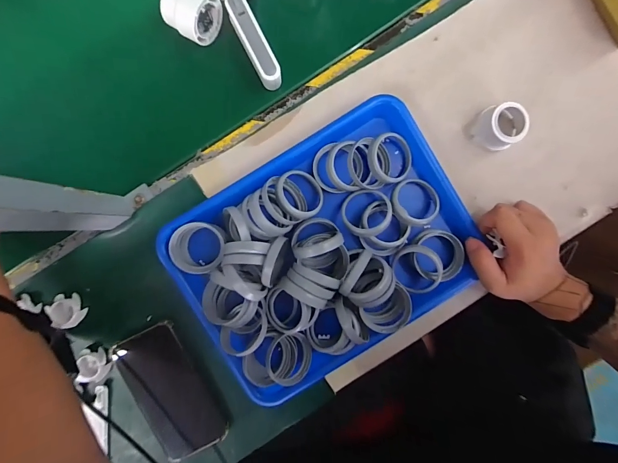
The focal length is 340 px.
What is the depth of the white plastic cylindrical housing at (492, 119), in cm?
40.5
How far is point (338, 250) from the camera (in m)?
0.37
